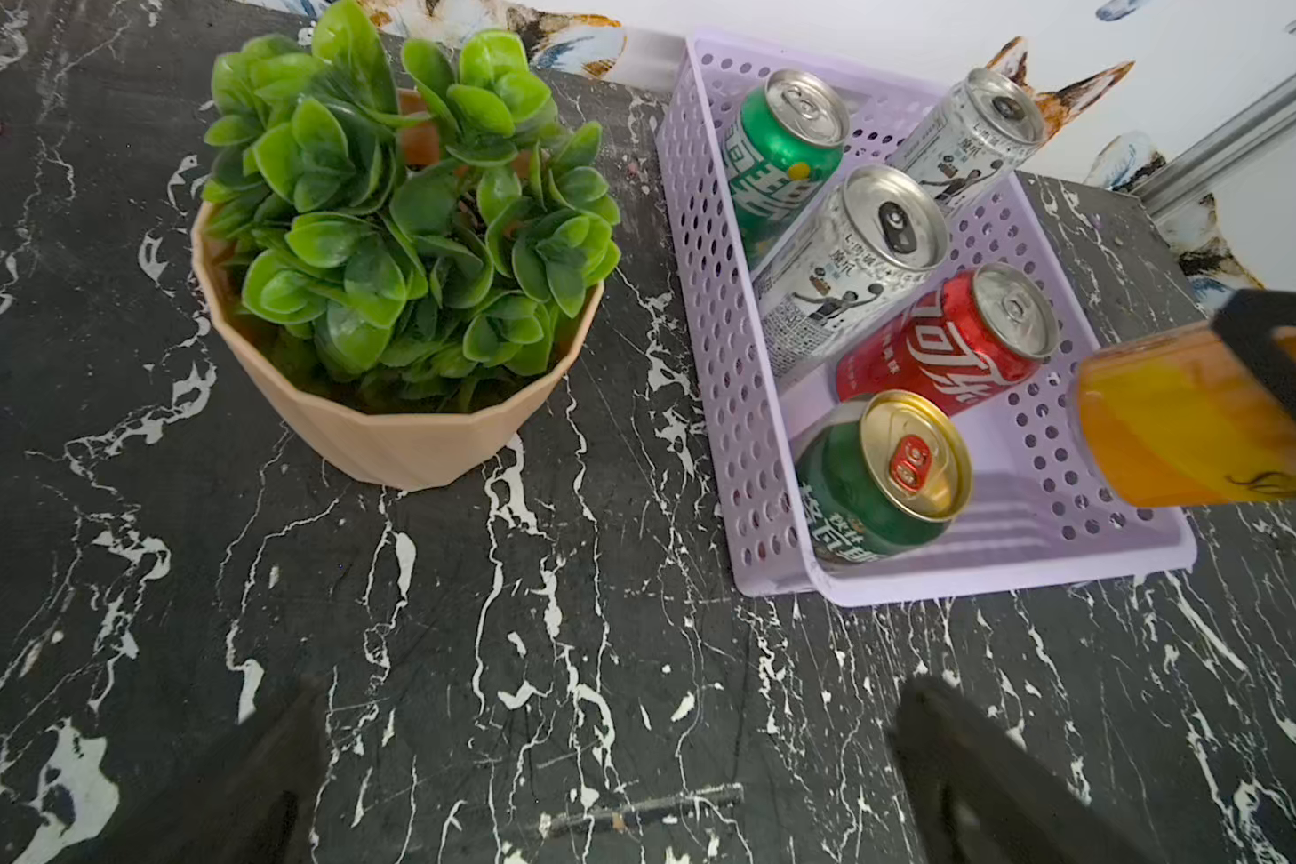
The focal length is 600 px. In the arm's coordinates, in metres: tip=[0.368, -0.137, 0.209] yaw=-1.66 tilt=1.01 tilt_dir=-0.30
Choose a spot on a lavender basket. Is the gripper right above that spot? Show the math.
Lavender basket: pixel (1044, 526)
Going straight down, the gripper lands at: (473, 721)
Error right in the picture ≈ 0.362 m
Error up in the picture ≈ 0.108 m
Picture right, in the arm's axes = (cos(yaw), sin(yaw)) = (cos(-1.66), sin(-1.66)) = (-0.089, -0.996)
Picture up, in the arm's axes = (-sin(yaw), cos(yaw)) = (0.996, -0.089)
Move = error right × picture right + error up × picture up = 0.362 × (-0.089, -0.996) + 0.108 × (0.996, -0.089) = (0.075, -0.370) m
Target = tip + move = (0.368, -0.137) + (0.075, -0.370) = (0.443, -0.507) m
Distance to move = √(0.075² + (-0.370)²) = 0.378 m
Lined up (within 0.02 m)? 0.378 ≥ 0.02, so no
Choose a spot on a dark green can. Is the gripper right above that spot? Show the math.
Dark green can: pixel (884, 467)
Going straight down, the gripper lands at: (473, 721)
Error right in the picture ≈ 0.141 m
Error up in the picture ≈ 0.085 m
Picture right, in the arm's axes = (cos(yaw), sin(yaw)) = (cos(-1.66), sin(-1.66)) = (-0.089, -0.996)
Picture up, in the arm's axes = (-sin(yaw), cos(yaw)) = (0.996, -0.089)
Move = error right × picture right + error up × picture up = 0.141 × (-0.089, -0.996) + 0.085 × (0.996, -0.089) = (0.072, -0.148) m
Target = tip + move = (0.368, -0.137) + (0.072, -0.148) = (0.440, -0.285) m
Distance to move = √(0.072² + (-0.148)²) = 0.165 m
Lined up (within 0.02 m)? 0.165 ≥ 0.02, so no
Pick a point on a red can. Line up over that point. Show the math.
Red can: pixel (972, 337)
Going straight down, the gripper lands at: (473, 721)
Error right in the picture ≈ 0.221 m
Error up in the picture ≈ 0.162 m
Picture right, in the arm's axes = (cos(yaw), sin(yaw)) = (cos(-1.66), sin(-1.66)) = (-0.089, -0.996)
Picture up, in the arm's axes = (-sin(yaw), cos(yaw)) = (0.996, -0.089)
Move = error right × picture right + error up × picture up = 0.221 × (-0.089, -0.996) + 0.162 × (0.996, -0.089) = (0.142, -0.235) m
Target = tip + move = (0.368, -0.137) + (0.142, -0.235) = (0.510, -0.372) m
Distance to move = √(0.142² + (-0.235)²) = 0.275 m
Already lined up (within 0.02 m)? 0.275 ≥ 0.02, so no
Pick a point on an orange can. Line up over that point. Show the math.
Orange can: pixel (1186, 430)
Going straight down, the gripper lands at: (473, 721)
Error right in the picture ≈ 0.237 m
Error up in the picture ≈ 0.089 m
Picture right, in the arm's axes = (cos(yaw), sin(yaw)) = (cos(-1.66), sin(-1.66)) = (-0.089, -0.996)
Picture up, in the arm's axes = (-sin(yaw), cos(yaw)) = (0.996, -0.089)
Move = error right × picture right + error up × picture up = 0.237 × (-0.089, -0.996) + 0.089 × (0.996, -0.089) = (0.068, -0.244) m
Target = tip + move = (0.368, -0.137) + (0.068, -0.244) = (0.436, -0.381) m
Distance to move = √(0.068² + (-0.244)²) = 0.253 m
Already lined up (within 0.02 m)? 0.253 ≥ 0.02, so no
